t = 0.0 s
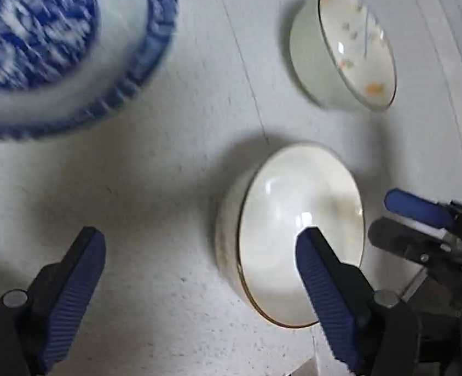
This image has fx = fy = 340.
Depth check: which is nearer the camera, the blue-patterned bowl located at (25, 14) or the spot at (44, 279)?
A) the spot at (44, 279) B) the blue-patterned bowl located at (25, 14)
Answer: A
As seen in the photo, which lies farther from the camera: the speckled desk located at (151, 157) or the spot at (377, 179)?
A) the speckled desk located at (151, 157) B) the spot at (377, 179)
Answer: B
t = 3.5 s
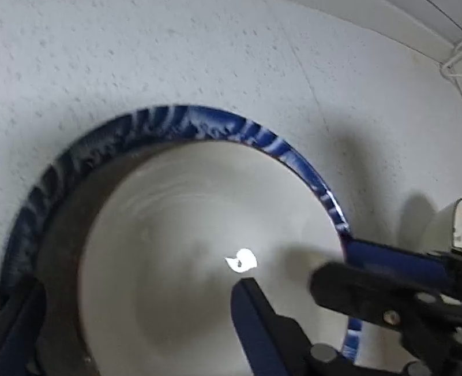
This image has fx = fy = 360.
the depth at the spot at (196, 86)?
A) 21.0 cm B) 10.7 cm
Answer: A
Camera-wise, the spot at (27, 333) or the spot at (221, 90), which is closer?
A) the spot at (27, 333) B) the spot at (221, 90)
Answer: A
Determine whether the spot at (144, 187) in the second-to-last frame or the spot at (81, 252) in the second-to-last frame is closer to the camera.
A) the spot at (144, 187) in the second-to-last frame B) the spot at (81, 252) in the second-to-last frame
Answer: B
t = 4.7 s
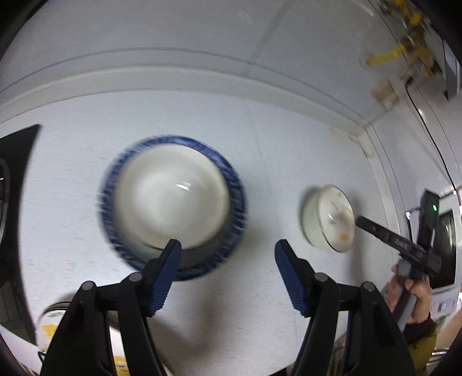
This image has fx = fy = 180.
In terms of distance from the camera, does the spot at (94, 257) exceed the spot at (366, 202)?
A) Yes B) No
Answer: B
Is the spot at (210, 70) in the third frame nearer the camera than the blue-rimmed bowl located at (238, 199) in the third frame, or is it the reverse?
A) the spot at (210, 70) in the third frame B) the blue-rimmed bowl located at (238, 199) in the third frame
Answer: B
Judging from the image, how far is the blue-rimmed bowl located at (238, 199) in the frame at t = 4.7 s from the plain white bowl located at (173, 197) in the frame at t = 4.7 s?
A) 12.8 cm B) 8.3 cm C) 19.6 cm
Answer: B
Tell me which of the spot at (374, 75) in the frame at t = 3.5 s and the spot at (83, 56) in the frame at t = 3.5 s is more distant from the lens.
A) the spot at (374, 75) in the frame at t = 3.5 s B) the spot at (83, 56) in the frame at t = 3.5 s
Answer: A
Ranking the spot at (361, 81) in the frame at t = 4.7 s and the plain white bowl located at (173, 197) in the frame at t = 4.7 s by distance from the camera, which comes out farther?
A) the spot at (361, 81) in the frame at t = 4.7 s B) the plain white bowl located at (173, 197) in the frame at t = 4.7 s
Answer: A
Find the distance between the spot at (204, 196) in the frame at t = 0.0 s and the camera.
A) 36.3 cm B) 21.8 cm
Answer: B
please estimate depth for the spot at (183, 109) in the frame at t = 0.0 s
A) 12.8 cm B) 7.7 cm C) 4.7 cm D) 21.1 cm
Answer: D
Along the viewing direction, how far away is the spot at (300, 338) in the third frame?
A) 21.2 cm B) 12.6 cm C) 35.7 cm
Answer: A
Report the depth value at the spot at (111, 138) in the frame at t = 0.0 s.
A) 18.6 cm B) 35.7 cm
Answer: A
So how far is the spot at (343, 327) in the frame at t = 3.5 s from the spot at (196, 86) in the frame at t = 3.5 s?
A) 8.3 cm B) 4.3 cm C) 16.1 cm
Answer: C
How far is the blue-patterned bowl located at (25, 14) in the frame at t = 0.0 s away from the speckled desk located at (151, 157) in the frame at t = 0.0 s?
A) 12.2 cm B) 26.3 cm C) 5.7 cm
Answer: A
